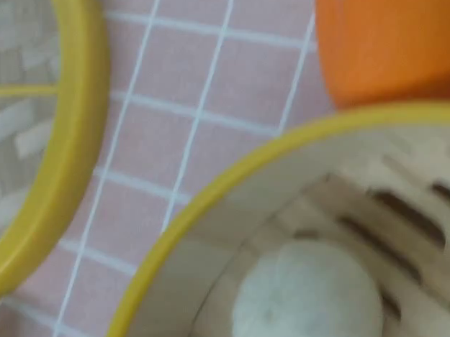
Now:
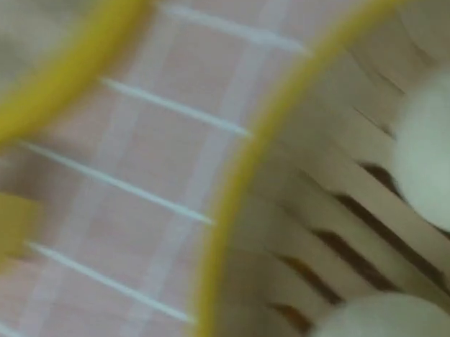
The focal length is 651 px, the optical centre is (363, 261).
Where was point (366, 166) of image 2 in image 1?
hidden
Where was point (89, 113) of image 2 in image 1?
[45, 270]
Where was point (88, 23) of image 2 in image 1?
[30, 201]
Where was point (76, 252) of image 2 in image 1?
out of view
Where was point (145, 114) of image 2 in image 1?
[87, 270]
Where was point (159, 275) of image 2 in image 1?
out of view
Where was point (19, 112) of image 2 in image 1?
out of view
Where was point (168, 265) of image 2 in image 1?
out of view
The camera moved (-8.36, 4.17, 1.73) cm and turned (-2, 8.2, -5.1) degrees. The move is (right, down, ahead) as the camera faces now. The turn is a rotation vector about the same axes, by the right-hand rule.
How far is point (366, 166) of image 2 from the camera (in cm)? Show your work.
In image 1: hidden, so can't triangulate
Depth: about 21.1 cm
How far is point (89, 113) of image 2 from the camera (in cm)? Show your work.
In image 1: (45, 270)
Lens distortion: small
Without the rotation = (45, 270) rotated by (2, -8.2, 5.1) degrees = (-79, 212)
Shift in x = -79 - 89 = -168 px
Pixels from centre = -79 - 363 = -442 px
Depth = (focal length * move right - pixels from centre * move ahead) / shift = (651 * (-8.36) - (-442) * 1.73) / (-168) = (-5442.36 - (-764.66)) / (-168) = -4677.7 / (-168) = 27.8 cm
